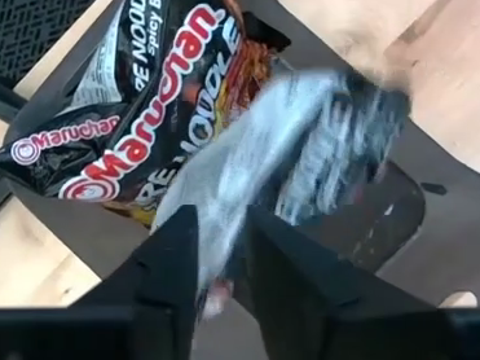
Point to a dark packet, then give the depth in centimeters. (152, 109), 15cm
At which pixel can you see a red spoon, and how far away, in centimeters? no red spoon in this image
